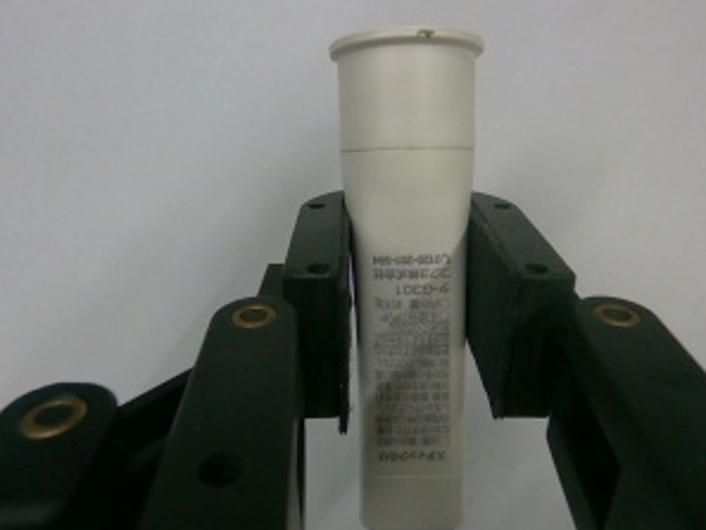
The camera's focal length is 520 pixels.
Is the distance from the camera to pixel (146, 210) greater than the distance to the marker at pixel (407, 153)? (yes/no) Answer: Yes
I'd like the distance from the camera to pixel (464, 250). Answer in centimetres. Number only. Answer: 8.7
If you stretched a string from the marker at pixel (407, 153) straight to pixel (583, 350), how long would it be (centimetres)? Number only. Answer: 3.8
Report the point-to-point distance between pixel (512, 348) and pixel (391, 345). Answer in centimetres. Number only. Answer: 2.1
What is the Euclidean distance between pixel (464, 250) and pixel (146, 210) (centimetres)? Number only. Answer: 12.4
